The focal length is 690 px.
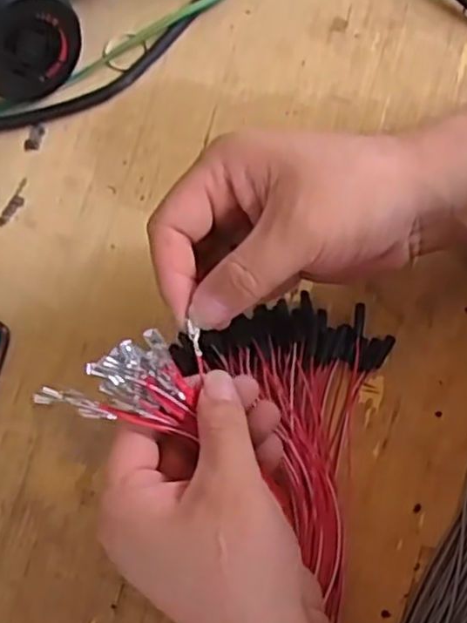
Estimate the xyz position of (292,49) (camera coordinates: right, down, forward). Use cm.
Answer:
(4.2, -16.2, 48.9)

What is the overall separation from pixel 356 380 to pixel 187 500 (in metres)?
0.155

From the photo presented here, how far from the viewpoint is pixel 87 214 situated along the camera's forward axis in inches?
18.36

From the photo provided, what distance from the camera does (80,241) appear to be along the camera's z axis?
459mm

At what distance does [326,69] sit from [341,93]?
19mm

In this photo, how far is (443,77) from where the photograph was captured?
1.537 ft

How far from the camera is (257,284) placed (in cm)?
31.3

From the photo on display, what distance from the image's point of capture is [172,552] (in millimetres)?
274

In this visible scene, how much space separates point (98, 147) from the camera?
483mm

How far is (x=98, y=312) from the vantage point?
1.445ft

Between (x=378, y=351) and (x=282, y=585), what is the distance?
0.172 metres

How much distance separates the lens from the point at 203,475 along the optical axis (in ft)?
0.933

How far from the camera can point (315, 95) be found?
1.559ft

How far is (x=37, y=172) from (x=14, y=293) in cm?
8.3

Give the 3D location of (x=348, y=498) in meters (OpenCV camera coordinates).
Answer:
(0.065, 0.106, 0.371)

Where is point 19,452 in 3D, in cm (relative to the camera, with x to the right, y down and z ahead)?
(-12.2, 8.5, 41.1)
